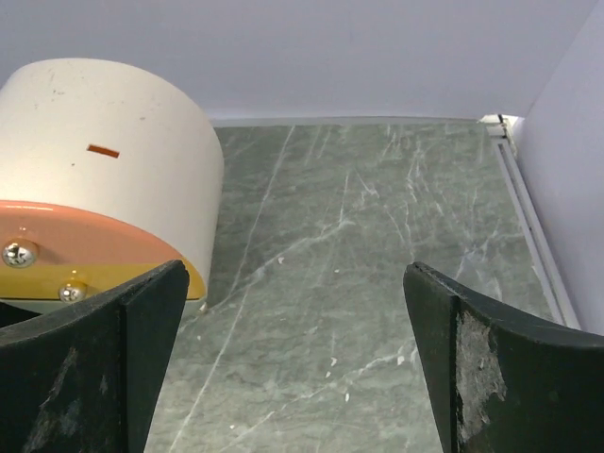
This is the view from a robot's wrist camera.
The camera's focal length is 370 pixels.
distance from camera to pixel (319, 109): 63.2 cm
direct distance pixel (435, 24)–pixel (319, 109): 21.7 cm
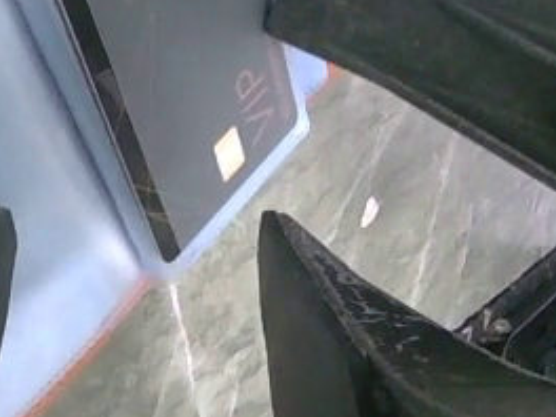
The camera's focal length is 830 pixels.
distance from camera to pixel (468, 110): 18.0 cm
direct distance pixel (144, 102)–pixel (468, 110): 6.9 cm
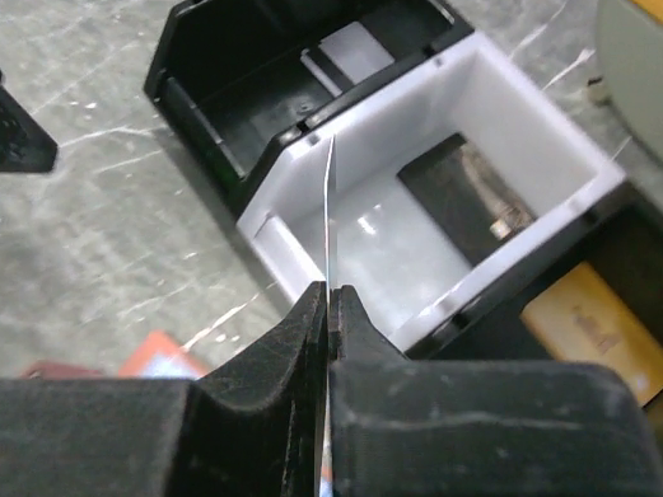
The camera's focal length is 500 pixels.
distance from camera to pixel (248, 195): 29.2 cm
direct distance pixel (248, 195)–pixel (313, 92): 11.9 cm
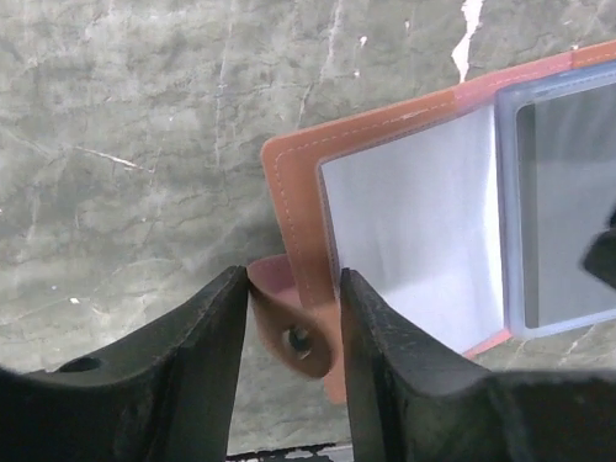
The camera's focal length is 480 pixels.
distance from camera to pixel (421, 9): 13.5 cm
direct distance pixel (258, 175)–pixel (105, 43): 5.5 cm
